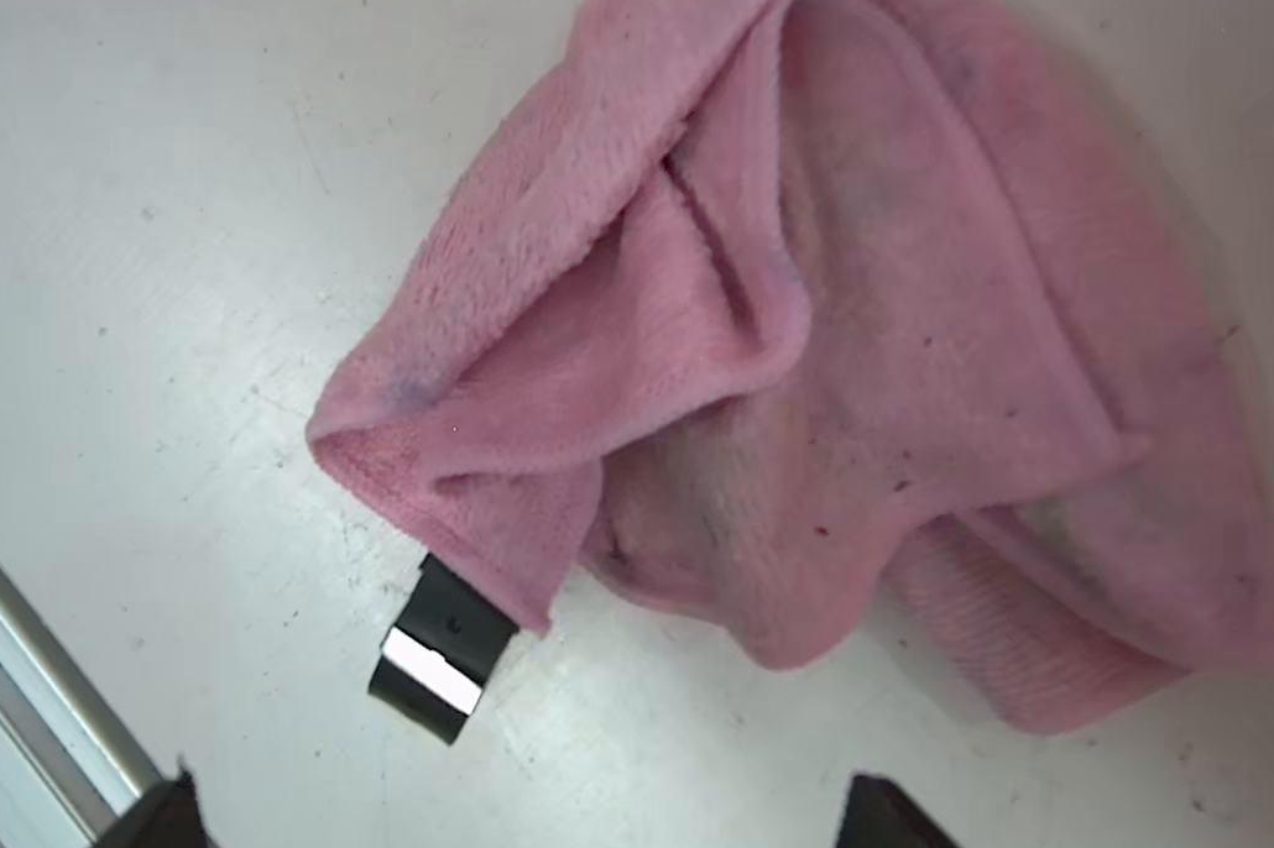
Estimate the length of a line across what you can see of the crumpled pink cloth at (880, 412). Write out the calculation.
True size: about 12.9 cm
Endpoints: (732, 638), (1100, 78)
Apparent size = sqrt((1100 - 732)^2 + (638 - 78)^2) = 670 px
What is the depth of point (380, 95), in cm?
19.2
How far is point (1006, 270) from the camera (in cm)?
13.3
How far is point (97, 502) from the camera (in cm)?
20.6
